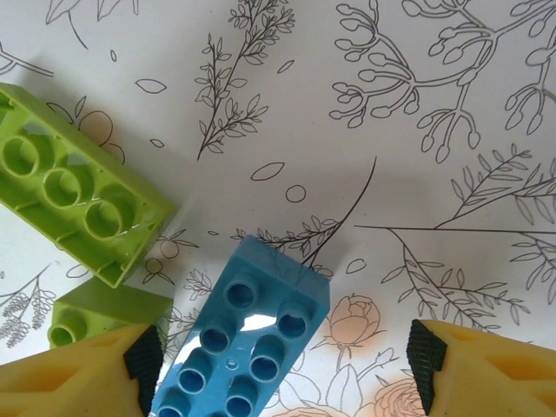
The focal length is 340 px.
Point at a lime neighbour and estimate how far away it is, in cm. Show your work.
Pixel: (78, 192)
Endpoints: (30, 224), (92, 142)
Size in the image = sqrt((92 - 30)^2 + (224 - 142)^2) = 103 px
True size ≈ 3.2 cm
Distance from the camera = focal length * true size / size in the image = 340 * 3.2 / 103 = 10.6 cm
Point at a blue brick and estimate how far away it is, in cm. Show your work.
Pixel: (251, 331)
Endpoints: (195, 322), (287, 374)
Size in the image = sqrt((287 - 195)^2 + (374 - 322)^2) = 106 px
True size ≈ 3.1 cm
Distance from the camera = focal length * true size / size in the image = 340 * 3.1 / 106 = 9.9 cm
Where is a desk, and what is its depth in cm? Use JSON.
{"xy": [390, 131], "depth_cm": 10.0}
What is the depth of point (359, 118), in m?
0.100
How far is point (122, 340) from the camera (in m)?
0.079
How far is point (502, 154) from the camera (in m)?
0.097
